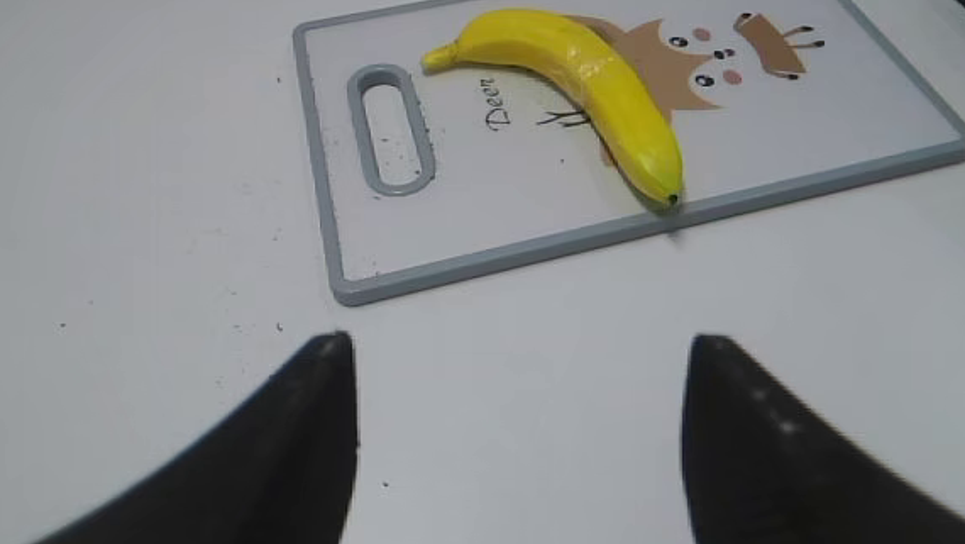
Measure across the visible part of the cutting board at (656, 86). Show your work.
True size ~ 35.8 cm
Edge pixels: (313, 168), (880, 34)
Size in pixels = sqrt((880 - 313)**2 + (168 - 34)**2) = 583 px
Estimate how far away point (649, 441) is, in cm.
35.8
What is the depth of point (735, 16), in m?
0.543
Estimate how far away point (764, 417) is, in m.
0.092
